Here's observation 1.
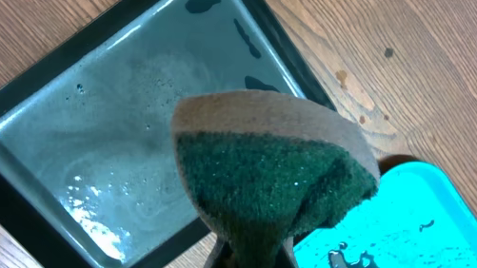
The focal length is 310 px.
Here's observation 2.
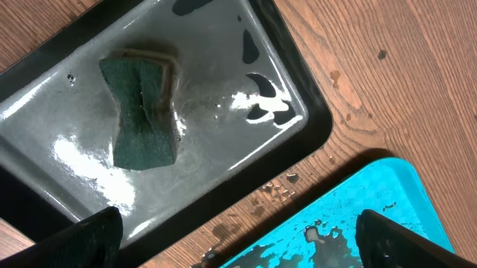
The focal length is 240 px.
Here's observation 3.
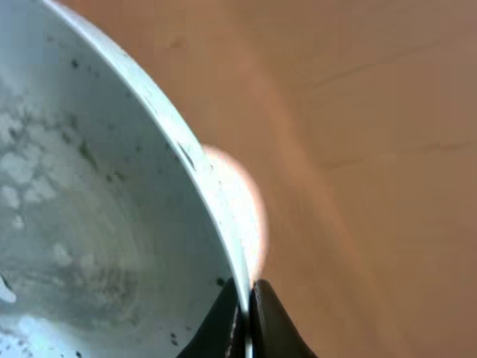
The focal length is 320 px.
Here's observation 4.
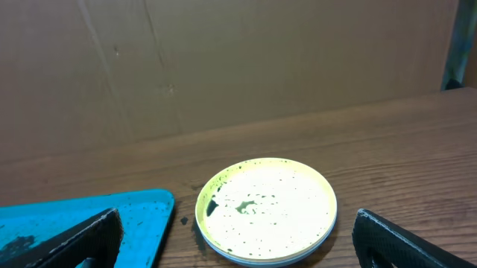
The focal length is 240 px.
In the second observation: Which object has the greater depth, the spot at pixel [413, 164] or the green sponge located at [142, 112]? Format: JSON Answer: {"result": "spot at pixel [413, 164]"}
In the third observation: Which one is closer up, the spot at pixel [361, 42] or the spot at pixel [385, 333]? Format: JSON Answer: {"result": "spot at pixel [361, 42]"}
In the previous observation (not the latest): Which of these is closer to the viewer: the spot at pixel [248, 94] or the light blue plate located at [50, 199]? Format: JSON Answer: {"result": "light blue plate located at [50, 199]"}
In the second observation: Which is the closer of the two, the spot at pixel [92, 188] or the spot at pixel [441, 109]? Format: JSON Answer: {"result": "spot at pixel [92, 188]"}
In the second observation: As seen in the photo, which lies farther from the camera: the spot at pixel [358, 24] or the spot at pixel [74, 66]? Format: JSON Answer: {"result": "spot at pixel [358, 24]"}
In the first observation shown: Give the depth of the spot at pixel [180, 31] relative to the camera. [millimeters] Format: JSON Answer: {"result_mm": 272}
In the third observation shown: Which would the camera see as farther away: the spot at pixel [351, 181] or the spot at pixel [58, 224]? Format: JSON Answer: {"result": "spot at pixel [351, 181]"}
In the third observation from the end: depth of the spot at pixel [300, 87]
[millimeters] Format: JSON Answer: {"result_mm": 225}
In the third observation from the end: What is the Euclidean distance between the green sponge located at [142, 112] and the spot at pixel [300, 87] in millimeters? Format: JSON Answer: {"result_mm": 140}
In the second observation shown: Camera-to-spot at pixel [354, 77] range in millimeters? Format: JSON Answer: {"result_mm": 245}
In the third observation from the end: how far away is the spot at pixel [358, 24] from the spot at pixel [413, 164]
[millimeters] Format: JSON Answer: {"result_mm": 185}
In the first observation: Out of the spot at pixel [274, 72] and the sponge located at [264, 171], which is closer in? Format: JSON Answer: {"result": "sponge located at [264, 171]"}
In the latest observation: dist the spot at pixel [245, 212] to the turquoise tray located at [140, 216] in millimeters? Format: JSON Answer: {"result_mm": 170}
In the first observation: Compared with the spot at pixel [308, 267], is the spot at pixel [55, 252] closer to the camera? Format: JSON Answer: {"result": true}
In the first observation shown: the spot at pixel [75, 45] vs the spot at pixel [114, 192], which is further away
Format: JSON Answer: {"result": "spot at pixel [114, 192]"}
